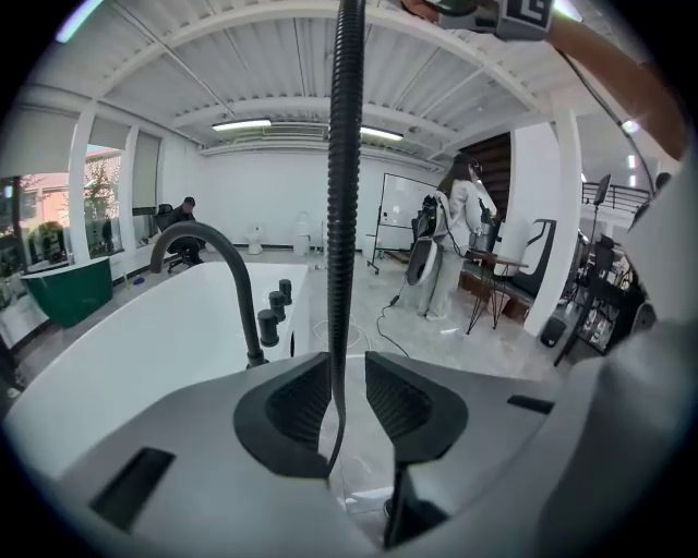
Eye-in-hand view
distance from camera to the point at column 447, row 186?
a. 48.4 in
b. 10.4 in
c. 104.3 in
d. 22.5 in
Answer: a. 48.4 in
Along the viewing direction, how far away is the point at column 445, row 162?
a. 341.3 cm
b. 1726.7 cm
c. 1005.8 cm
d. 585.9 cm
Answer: a. 341.3 cm
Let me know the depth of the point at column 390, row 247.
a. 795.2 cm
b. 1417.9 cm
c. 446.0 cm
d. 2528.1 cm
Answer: c. 446.0 cm
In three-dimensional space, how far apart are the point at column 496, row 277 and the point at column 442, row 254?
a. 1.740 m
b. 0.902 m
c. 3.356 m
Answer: a. 1.740 m
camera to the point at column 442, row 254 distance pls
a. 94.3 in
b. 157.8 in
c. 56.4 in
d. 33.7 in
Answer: c. 56.4 in
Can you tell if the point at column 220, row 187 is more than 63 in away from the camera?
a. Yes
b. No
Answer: a. Yes
